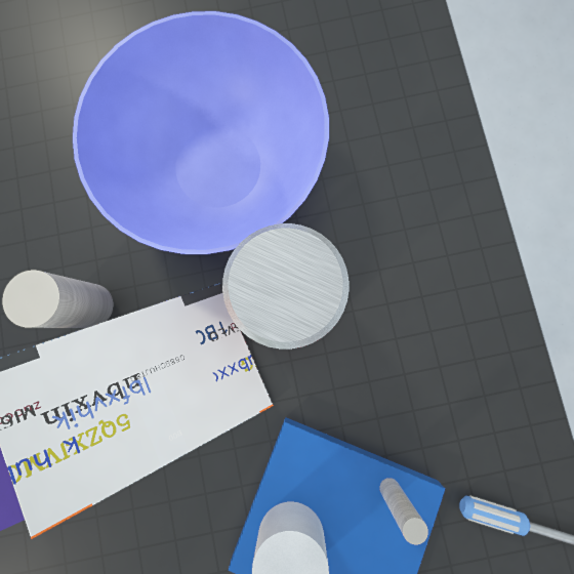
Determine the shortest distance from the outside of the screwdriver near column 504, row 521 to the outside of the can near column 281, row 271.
17.3 cm

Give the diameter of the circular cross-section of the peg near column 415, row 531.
1.5 cm

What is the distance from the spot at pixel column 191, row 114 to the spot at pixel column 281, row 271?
20.8 cm

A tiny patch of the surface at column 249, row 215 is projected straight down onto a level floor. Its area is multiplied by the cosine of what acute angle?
38 degrees

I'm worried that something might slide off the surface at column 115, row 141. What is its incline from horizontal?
57 degrees

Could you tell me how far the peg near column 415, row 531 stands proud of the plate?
6.2 cm

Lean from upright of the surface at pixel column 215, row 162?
90 degrees

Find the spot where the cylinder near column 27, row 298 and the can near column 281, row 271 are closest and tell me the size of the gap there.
11.7 cm

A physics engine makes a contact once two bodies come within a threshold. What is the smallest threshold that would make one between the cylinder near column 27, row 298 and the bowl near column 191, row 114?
5.3 cm

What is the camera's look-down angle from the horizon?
83 degrees

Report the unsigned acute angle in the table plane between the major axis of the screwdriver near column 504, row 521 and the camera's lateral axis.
16 degrees

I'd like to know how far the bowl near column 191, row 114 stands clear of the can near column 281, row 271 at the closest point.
0.5 cm

